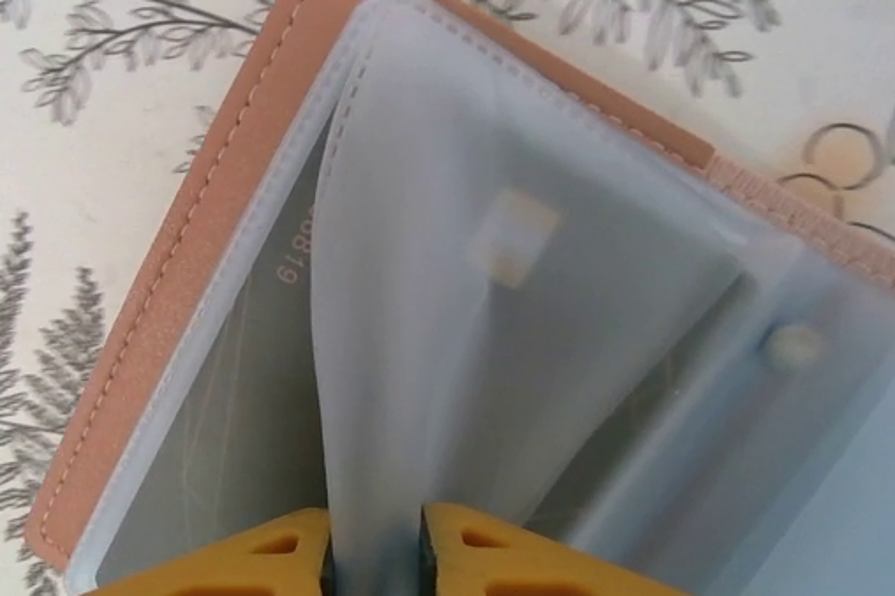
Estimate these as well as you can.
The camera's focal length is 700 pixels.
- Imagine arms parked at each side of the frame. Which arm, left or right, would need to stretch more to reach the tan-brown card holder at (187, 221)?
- Right
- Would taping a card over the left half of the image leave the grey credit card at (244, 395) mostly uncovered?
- No
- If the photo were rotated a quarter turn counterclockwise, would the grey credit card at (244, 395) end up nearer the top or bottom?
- Bottom
